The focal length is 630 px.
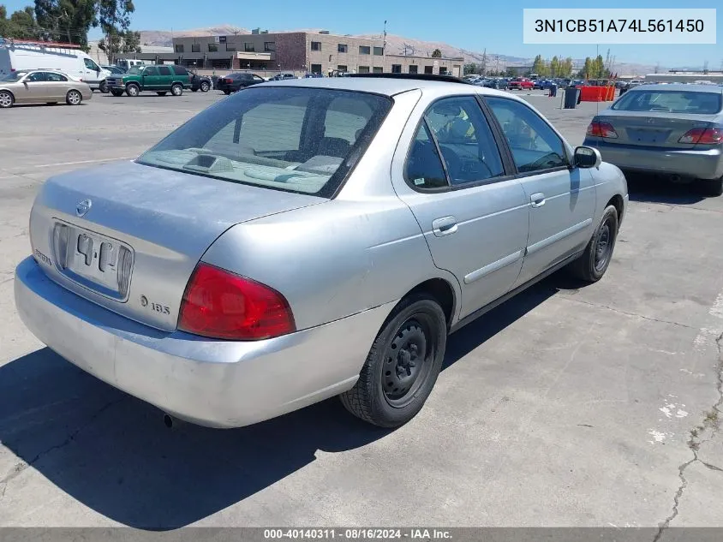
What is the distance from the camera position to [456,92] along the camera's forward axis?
361cm

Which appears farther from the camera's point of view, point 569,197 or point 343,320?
point 569,197

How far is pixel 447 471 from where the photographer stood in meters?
2.93

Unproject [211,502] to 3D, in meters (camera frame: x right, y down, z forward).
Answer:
(-0.64, 0.99, 2.68)

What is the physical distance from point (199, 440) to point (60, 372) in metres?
1.14

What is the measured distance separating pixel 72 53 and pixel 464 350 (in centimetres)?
3565

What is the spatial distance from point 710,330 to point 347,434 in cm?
309

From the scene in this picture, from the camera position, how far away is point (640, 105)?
9591mm

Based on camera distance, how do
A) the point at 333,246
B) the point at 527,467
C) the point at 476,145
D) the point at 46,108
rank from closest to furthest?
the point at 333,246 → the point at 527,467 → the point at 476,145 → the point at 46,108

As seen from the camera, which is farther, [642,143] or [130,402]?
[642,143]

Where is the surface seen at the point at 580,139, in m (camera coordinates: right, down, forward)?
(5.93, -3.58, 17.00)

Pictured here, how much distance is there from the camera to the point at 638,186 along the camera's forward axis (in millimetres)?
10543

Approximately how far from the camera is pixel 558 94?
58.0m

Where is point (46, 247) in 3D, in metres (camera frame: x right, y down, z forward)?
(-1.51, -0.11, 3.00)

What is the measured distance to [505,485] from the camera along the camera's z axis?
2.85 m

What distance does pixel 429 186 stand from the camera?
3.17 m

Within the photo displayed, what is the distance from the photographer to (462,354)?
4.16 meters

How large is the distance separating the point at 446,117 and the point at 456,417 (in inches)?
65.5

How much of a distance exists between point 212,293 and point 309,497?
1038mm

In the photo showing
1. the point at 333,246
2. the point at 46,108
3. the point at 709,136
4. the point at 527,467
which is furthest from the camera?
the point at 46,108

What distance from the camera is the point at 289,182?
2.88 m

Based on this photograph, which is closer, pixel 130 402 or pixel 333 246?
pixel 333 246

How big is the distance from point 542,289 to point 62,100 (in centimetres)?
2471
